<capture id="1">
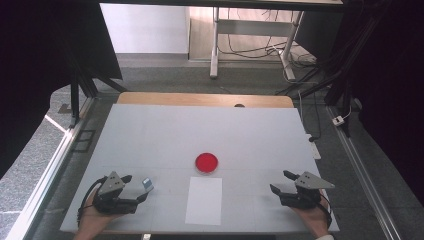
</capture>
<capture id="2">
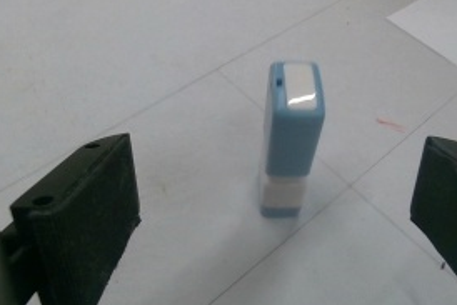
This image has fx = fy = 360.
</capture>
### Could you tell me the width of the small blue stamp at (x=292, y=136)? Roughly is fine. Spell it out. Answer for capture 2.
fifteen millimetres

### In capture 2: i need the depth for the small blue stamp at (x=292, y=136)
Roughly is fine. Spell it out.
one hundred two millimetres

